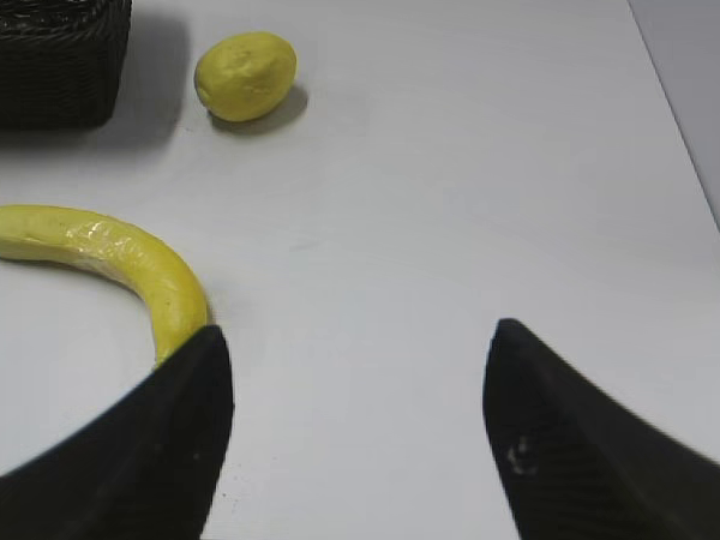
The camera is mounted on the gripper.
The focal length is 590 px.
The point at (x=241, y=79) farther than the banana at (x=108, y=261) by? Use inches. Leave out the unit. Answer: 3.0
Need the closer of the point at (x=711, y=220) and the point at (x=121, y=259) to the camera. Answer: point at (x=121, y=259)
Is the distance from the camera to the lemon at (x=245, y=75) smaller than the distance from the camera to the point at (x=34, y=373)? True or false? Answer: False
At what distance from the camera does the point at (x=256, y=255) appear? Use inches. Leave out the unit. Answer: 15.3
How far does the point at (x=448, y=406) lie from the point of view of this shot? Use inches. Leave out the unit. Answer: 13.1
